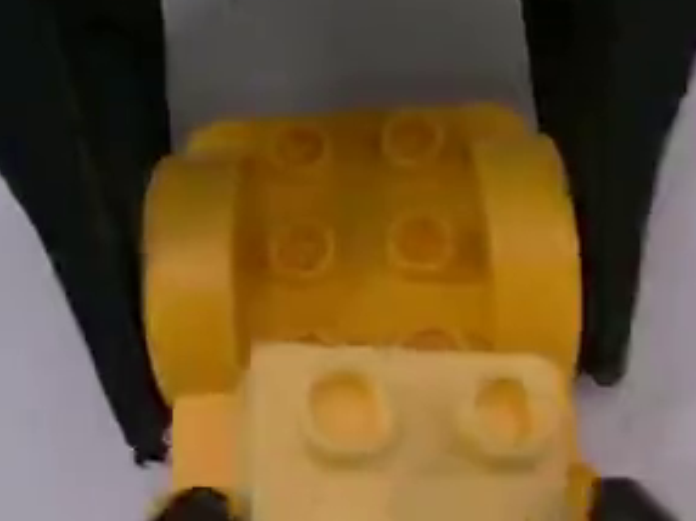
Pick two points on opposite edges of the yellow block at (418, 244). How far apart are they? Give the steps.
Physical size ≈ 5.3 cm
Edge pixels: (145, 265), (575, 233)
Size in pixels = √((575 − 145)² + (265 − 233)²) = 431 px
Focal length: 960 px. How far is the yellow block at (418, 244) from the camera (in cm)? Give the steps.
Distance = focal length × physical size ÷ size in pixels = 960 × 5.3 ÷ 431 = 11.8 cm
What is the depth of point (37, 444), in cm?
14.2
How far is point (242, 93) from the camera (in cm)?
17.0
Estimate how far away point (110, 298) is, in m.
0.118
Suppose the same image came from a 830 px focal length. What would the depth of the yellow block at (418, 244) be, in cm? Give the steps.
Distance = focal length × physical size ÷ size in pixels = 830 × 5.3 ÷ 431 = 10.2 cm
